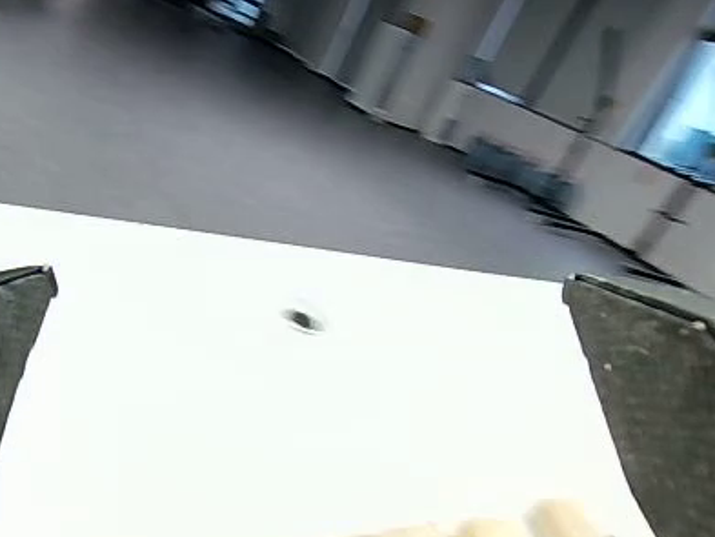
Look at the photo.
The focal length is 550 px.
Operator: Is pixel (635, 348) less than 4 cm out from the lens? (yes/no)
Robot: No.
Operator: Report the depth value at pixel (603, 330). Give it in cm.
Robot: Approximately 8.3 cm.
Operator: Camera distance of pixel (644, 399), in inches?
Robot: Approximately 3.0 in.
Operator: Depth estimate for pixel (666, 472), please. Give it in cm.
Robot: Approximately 7.2 cm.
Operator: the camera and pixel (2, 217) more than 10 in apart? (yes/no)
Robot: Yes.
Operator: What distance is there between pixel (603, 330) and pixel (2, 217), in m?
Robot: Approximately 0.469 m.
